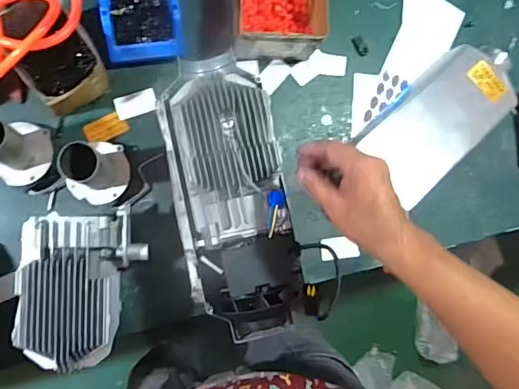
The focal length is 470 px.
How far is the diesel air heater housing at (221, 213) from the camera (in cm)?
60.9
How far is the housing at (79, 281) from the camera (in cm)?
66.1
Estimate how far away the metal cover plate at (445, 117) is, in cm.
76.4
